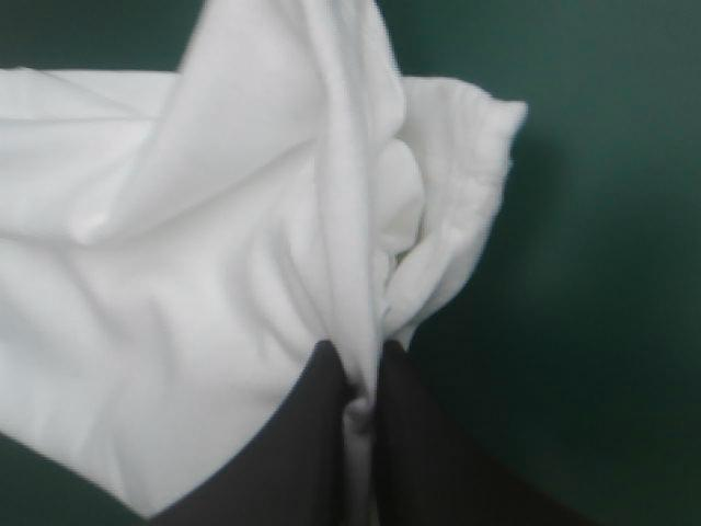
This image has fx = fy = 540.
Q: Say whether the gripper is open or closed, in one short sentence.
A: The gripper is closed on what it is holding.
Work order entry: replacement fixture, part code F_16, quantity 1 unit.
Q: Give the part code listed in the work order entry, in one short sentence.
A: The part code is F_16.
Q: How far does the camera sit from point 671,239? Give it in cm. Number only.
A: 13.4
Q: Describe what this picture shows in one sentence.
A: A close-up view shows crumpled white fabric on a dark green surface, with part of it pinched up between the dark fingers of a gripper.
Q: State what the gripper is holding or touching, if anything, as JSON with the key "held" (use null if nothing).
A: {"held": "white fabric"}
